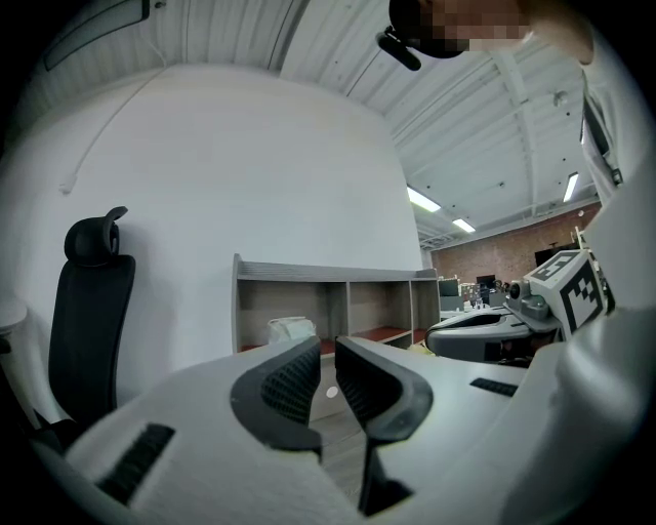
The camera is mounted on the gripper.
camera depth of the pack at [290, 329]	38 cm
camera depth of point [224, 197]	45 cm
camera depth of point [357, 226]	68 cm
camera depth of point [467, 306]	189 cm
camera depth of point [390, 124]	131 cm
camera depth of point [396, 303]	64 cm
